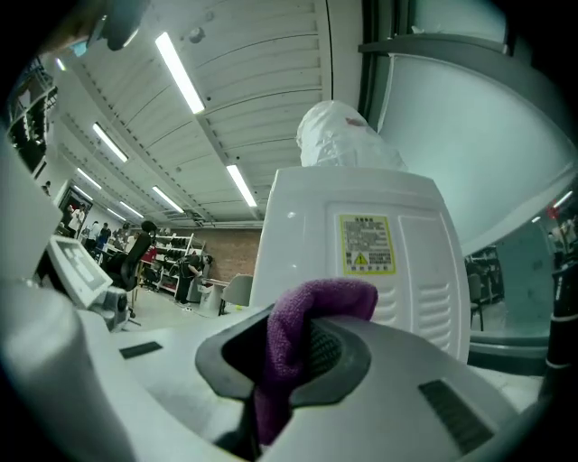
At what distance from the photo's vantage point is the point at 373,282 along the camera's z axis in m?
0.116

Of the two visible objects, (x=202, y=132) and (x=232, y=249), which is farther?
(x=232, y=249)

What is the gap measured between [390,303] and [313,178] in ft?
0.575

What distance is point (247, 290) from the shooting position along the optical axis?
1.070m

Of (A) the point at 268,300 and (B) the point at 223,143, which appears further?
(B) the point at 223,143

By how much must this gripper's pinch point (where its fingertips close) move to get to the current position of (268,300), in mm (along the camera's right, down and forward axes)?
(-13, 8, 17)

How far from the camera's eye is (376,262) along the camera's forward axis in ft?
0.407

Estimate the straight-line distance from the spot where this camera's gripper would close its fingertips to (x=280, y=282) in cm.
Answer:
2.4

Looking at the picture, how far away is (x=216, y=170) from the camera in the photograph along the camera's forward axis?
2500 mm

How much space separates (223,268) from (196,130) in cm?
331.3

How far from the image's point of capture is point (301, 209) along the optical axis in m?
0.161

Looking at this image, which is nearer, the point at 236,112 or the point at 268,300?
the point at 268,300

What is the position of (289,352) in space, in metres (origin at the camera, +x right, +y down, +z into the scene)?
(0.000, 0.076, 0.073)

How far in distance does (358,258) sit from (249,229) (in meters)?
4.080

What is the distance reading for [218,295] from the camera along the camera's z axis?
9.828ft

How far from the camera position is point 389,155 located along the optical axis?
238 millimetres

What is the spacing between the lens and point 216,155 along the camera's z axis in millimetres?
2002

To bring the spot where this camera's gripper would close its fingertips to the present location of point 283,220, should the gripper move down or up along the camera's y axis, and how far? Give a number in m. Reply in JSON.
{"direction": "up", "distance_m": 0.071}

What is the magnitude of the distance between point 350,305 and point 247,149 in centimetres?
263.8

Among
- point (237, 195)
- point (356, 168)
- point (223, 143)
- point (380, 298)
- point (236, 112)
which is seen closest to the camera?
point (380, 298)

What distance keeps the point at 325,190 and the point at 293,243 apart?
8.2 cm

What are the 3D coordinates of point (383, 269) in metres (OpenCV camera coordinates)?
(0.094, 0.034, 0.120)

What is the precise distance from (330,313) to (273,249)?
0.084 meters

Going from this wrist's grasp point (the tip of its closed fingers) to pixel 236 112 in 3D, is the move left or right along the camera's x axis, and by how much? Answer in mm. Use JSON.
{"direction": "left", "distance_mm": 756}

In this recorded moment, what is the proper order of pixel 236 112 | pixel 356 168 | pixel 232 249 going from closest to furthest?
pixel 356 168 → pixel 236 112 → pixel 232 249

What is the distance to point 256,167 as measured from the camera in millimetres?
2442

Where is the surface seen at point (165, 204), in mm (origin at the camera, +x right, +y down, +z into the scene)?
(-3876, -991, 3363)
